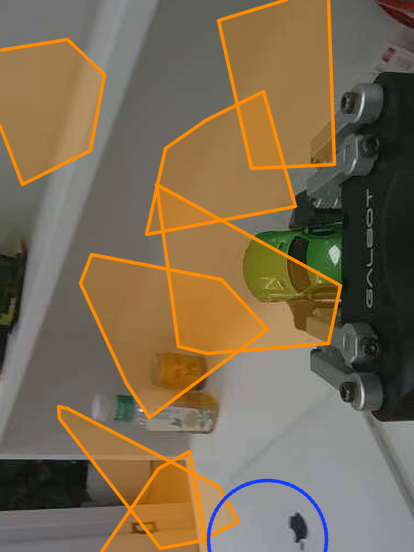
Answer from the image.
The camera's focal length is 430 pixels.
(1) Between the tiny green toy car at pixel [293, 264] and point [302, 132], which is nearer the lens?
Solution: The tiny green toy car at pixel [293, 264].
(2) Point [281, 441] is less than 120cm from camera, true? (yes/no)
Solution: Yes.
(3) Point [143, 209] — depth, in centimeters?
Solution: 61.9cm.
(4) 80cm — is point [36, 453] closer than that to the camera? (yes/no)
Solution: Yes.
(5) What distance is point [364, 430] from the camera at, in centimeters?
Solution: 42.6cm.
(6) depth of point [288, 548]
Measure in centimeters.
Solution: 49.1cm.
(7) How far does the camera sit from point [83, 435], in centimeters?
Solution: 67.0cm.
